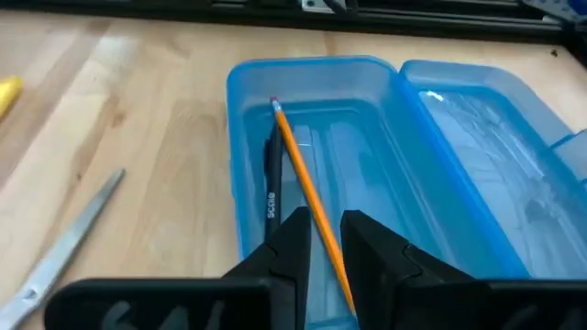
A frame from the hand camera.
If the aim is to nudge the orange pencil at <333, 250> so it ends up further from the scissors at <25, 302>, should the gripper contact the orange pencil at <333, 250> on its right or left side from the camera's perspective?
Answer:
left
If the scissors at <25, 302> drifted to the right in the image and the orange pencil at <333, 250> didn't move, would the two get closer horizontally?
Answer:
yes
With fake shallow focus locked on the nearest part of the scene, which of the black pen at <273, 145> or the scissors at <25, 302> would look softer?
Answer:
the black pen
